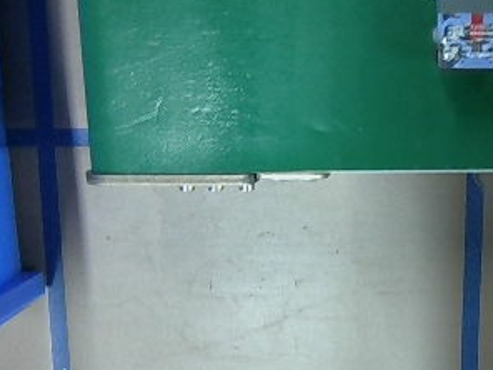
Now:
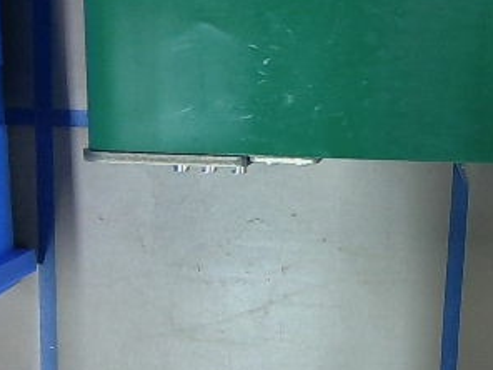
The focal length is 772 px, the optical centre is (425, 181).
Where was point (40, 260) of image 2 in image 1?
[49, 283]
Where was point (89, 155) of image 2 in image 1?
[91, 178]
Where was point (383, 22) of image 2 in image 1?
[389, 30]
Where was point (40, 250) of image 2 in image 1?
[48, 273]
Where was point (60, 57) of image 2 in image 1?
[60, 75]
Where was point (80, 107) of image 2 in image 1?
[82, 126]
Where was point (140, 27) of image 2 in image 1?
[138, 45]
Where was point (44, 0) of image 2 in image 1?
[40, 18]
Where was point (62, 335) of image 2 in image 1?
[75, 357]
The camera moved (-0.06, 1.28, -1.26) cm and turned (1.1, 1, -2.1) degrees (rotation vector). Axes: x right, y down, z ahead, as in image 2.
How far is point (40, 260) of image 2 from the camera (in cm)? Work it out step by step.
In image 1: (49, 283)
Lens distortion: small
Without the rotation = (49, 283) rotated by (-1.1, -1, 2.1) degrees = (27, 285)
Parallax in y = 285 - 260 = 25 px
Pixels from centre = 285 - 181 = 104 px
Depth = (focal length * move down - pixels from centre * move ahead) / parallax = (772 * 1.28 - 104 * (-1.26)) / 25 = (988.16 - (-131.04)) / 25 = 1119.2 / 25 = 44.8 cm
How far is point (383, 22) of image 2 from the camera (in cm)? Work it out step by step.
In image 1: (389, 30)
Lens distortion: small
Without the rotation = (389, 30) rotated by (-1.1, -1, 2.1) degrees = (381, 44)
Parallax in y = 44 - 22 = 22 px
Pixels from centre = 44 - 181 = -137 px
Depth = (focal length * move down - pixels from centre * move ahead) / parallax = (772 * 1.28 - (-137) * (-1.26)) / 22 = (988.16 - 172.62) / 22 = 815.54 / 22 = 37.1 cm
